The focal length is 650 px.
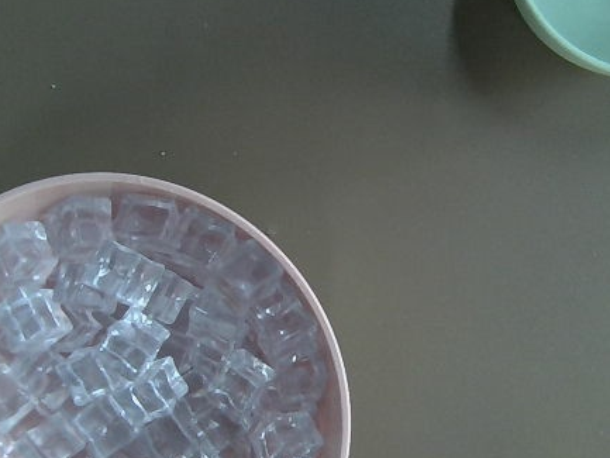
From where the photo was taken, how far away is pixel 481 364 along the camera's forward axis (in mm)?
352

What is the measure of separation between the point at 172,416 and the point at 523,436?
0.619 feet

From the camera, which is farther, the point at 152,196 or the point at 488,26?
the point at 488,26

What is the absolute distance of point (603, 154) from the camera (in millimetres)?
345

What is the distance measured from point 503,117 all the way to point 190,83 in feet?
0.554

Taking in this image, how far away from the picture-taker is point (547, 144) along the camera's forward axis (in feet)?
1.135

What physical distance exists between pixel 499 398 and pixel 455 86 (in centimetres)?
17.0

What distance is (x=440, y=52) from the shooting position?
34.7 cm

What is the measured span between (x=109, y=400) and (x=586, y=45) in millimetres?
288

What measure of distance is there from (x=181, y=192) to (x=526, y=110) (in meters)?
0.194

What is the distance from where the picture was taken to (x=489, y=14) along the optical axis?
345 millimetres

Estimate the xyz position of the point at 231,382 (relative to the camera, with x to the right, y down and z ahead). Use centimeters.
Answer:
(-3.4, 7.1, 30.1)

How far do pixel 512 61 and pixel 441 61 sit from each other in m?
0.037

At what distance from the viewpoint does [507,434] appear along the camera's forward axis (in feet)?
1.156

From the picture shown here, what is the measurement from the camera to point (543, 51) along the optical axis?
345mm

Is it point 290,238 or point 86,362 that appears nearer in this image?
point 86,362

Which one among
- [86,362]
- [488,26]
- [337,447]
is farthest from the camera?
[488,26]

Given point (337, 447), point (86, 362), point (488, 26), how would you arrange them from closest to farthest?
point (337, 447) → point (86, 362) → point (488, 26)

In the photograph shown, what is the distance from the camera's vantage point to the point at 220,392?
0.303 metres

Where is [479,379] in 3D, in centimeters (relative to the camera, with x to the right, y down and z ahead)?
(9.5, 8.2, 35.2)

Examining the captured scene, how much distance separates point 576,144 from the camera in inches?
13.60

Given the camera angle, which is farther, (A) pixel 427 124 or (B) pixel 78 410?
(A) pixel 427 124

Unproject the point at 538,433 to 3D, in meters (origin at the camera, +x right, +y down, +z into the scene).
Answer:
(0.127, 0.111, 0.351)
